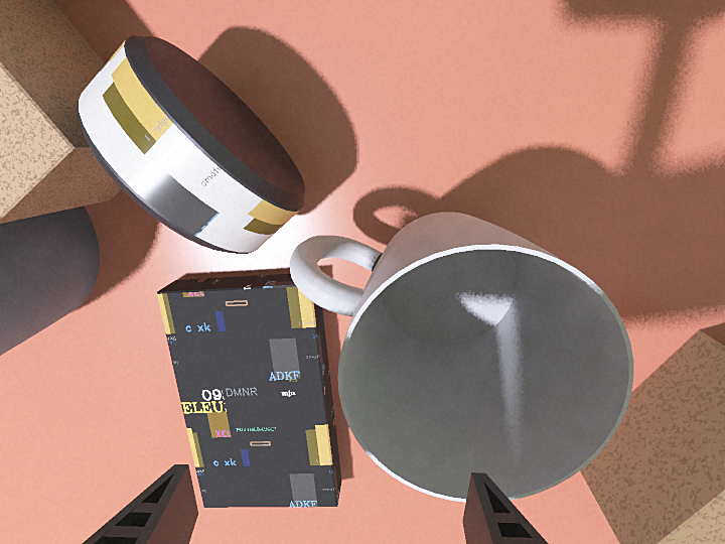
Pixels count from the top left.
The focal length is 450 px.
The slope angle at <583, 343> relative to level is 87 degrees.
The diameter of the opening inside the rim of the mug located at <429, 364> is 8 centimeters.
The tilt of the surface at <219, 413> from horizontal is 0 degrees.
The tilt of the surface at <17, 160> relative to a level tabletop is 0 degrees.
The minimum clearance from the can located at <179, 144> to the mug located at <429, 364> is 1 centimeter.
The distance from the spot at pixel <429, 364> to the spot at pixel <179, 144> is 14 centimeters.
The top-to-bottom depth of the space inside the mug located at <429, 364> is 10 centimeters.
